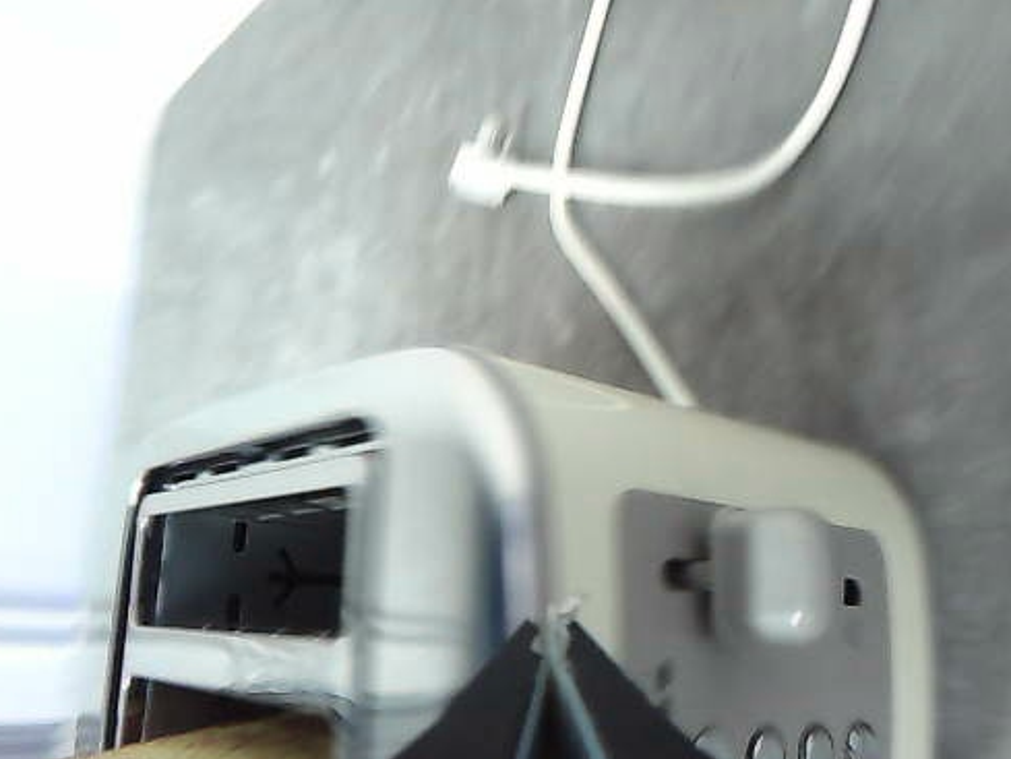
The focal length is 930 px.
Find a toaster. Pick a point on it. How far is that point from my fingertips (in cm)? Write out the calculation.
Where the fingertips would meet: pixel (565, 638), depth: about 13.4 cm
Toaster: pixel (437, 522), depth: about 19.4 cm
Forward = object depth - fingertip depth = 19.4 - 13.4 = 6.0 cm
Right of the fingertips: about -2.7 cm
Down from the fingertips: about -1.3 cm
Straight-line distance = sqrt(forward^2 + right^2 + down^2) = sqrt(6.0^2 + (-2.7)^2 + (-1.3)^2) = 6.7 cm
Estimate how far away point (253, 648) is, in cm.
24.9
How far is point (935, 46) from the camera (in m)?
0.323
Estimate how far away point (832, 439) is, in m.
0.335
